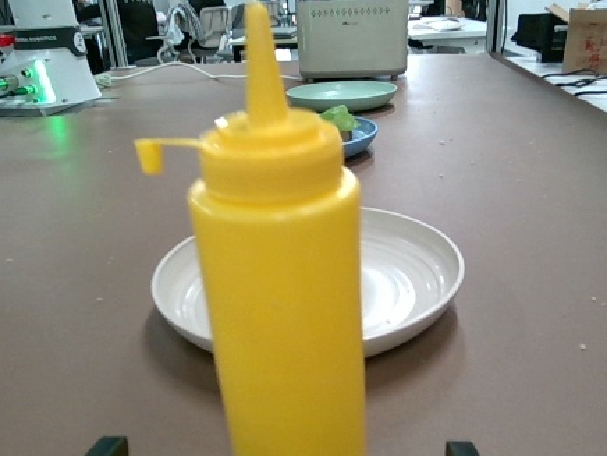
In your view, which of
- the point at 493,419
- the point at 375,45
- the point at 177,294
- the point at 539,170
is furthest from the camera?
the point at 375,45

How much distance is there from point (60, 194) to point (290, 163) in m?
0.54

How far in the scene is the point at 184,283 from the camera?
0.36 metres

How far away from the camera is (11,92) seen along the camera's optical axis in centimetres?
105.4

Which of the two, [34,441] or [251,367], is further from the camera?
[34,441]

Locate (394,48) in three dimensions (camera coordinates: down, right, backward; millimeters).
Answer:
(-400, 204, -1212)

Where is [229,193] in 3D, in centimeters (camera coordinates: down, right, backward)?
(-0.8, -1.8, -13.1)

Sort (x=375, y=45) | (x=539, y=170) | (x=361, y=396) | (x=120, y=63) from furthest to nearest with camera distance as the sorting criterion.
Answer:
(x=120, y=63), (x=375, y=45), (x=539, y=170), (x=361, y=396)

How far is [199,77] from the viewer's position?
4.573ft

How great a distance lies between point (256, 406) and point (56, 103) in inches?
41.96

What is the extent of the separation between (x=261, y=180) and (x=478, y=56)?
1.57m

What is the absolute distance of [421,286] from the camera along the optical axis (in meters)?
0.34

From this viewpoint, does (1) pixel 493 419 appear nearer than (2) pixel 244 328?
No

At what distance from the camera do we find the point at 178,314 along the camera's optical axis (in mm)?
323

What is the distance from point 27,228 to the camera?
51.2cm

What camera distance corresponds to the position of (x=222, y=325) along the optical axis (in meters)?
0.15

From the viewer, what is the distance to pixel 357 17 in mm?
1191

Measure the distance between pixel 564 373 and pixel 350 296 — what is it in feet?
0.60

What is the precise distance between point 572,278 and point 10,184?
60.1cm

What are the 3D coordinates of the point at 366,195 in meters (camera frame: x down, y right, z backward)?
(-0.032, 0.064, -0.540)

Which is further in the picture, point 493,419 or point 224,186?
point 493,419

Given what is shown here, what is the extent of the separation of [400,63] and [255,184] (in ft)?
3.87

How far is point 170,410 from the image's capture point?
26.6 centimetres
